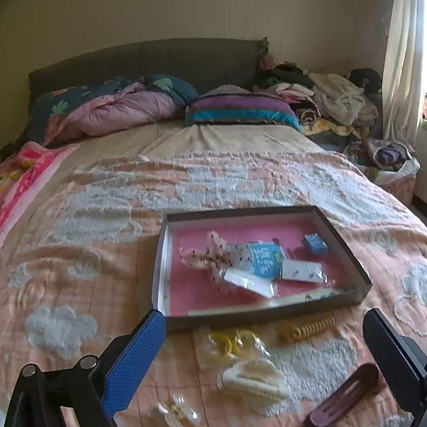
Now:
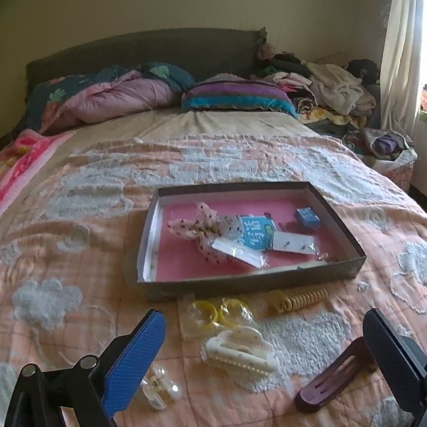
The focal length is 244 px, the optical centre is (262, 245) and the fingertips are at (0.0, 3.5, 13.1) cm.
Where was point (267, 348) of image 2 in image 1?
[279, 377]
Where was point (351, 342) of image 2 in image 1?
[357, 368]
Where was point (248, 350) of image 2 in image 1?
[262, 379]
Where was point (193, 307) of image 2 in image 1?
[209, 338]
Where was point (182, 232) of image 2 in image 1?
[194, 263]
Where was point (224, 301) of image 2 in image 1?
[238, 333]
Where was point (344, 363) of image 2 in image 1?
[350, 388]
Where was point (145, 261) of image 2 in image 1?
[158, 291]
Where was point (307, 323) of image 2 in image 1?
[315, 350]
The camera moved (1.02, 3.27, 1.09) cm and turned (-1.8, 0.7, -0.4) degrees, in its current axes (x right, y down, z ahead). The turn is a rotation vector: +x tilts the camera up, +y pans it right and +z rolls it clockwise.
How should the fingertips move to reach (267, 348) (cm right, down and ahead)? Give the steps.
In image 1: (279, 377)
Lens distortion: too large to triangulate
Depth ~ 23.6 cm
Right of the camera ~ 0.6 cm
Down from the camera ~ 10.6 cm
Offset = (right, down, depth) - fingertips = (0.6, 10.6, 23.6) - (0.0, 3.5, 13.1) = (0.6, 7.1, 10.5) cm
Between the fingers? no
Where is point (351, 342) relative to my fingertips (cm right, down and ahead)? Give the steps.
In image 1: (357, 368)
Lens distortion: too large to triangulate
Depth ~ 25.3 cm
Right of the camera ~ 10.4 cm
Down from the camera ~ 11.3 cm
Offset = (right, down, depth) - fingertips = (10.4, 11.3, 25.3) - (0.0, 3.5, 13.1) = (10.4, 7.8, 12.2) cm
Between the fingers? no
